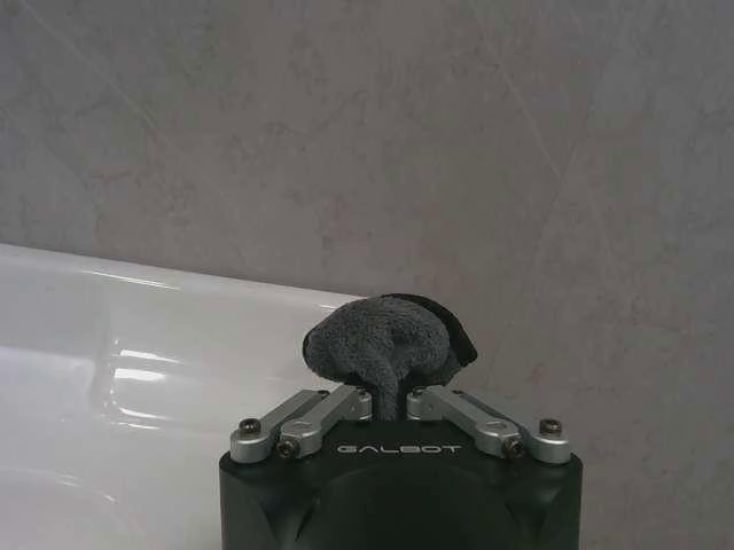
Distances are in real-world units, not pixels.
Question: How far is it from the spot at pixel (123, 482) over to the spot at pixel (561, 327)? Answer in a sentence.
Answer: The actual distance between the spot at pixel (123, 482) and the spot at pixel (561, 327) is close to 33.3 centimetres.

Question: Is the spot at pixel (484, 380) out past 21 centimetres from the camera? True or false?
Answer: True

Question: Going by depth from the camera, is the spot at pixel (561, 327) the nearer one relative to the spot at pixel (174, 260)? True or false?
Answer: False

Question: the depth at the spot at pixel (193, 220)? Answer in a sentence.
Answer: The picture puts the spot at pixel (193, 220) at a depth of 31.0 centimetres.

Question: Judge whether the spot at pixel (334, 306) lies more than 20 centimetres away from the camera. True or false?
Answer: True

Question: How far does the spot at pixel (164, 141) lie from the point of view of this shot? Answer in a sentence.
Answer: The spot at pixel (164, 141) sits 28.7 centimetres from the camera.

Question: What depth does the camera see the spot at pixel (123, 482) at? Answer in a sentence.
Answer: The picture puts the spot at pixel (123, 482) at a depth of 24.4 centimetres.

